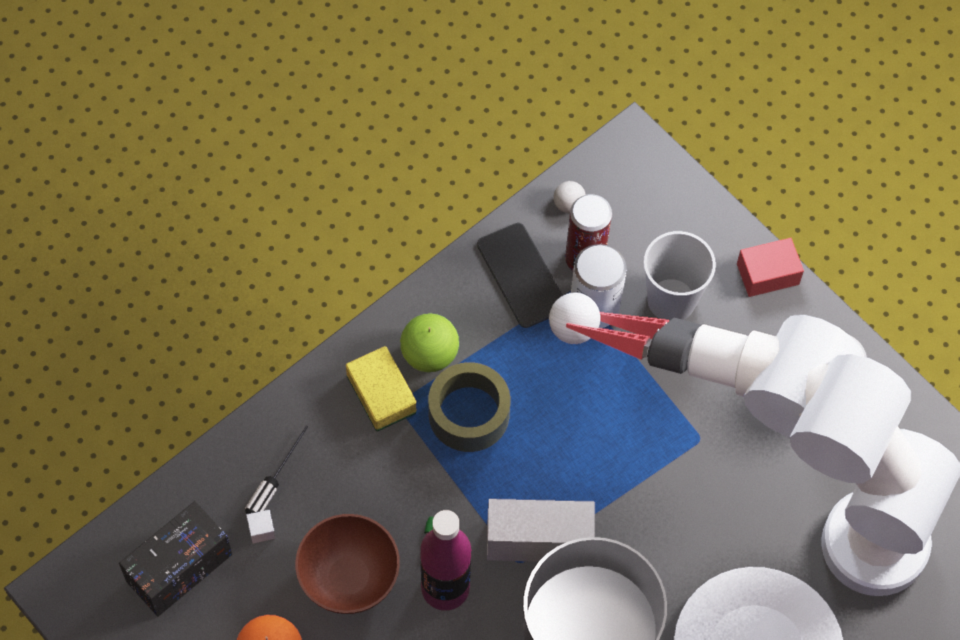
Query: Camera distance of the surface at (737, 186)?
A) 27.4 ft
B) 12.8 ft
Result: B
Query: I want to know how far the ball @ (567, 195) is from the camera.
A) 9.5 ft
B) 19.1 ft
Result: A
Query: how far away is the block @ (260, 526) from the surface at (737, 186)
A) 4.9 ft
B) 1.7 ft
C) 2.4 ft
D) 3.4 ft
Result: A
